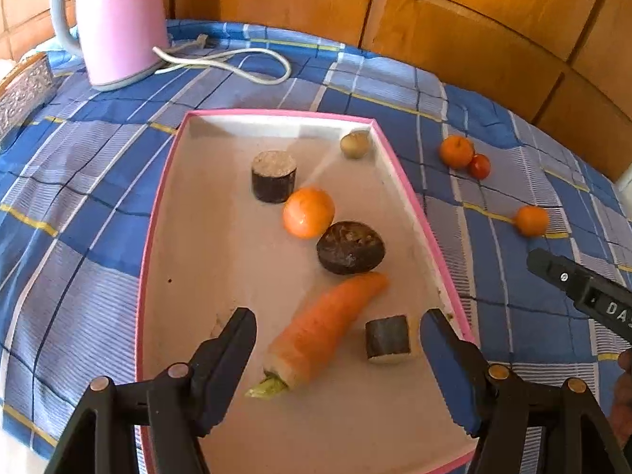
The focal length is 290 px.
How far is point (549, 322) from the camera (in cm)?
20.8
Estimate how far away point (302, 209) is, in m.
0.188
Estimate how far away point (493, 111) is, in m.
0.417
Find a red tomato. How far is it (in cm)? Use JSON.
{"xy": [478, 168], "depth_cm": 29.9}
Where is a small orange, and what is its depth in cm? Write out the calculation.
Location: (309, 209)
Edges: (302, 238), (314, 187)
Apparent size = √((314 - 302)² + (238 - 187)²) = 52 px
Real size ≈ 3.5 cm
Depth = focal length × real size / apparent size = 290 × 3.5 / 52 = 19.5 cm
